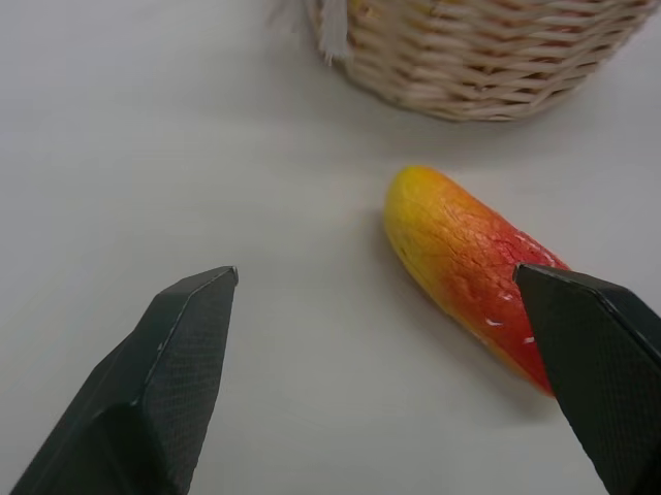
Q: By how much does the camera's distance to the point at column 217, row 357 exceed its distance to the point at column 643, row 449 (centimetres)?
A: 2.3
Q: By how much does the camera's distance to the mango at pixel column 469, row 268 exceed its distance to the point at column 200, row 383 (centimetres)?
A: 8.9
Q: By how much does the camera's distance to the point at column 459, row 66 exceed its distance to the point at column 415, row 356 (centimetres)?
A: 3.5
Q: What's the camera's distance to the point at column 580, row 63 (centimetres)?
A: 19.5
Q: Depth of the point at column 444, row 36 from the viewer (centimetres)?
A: 19.5
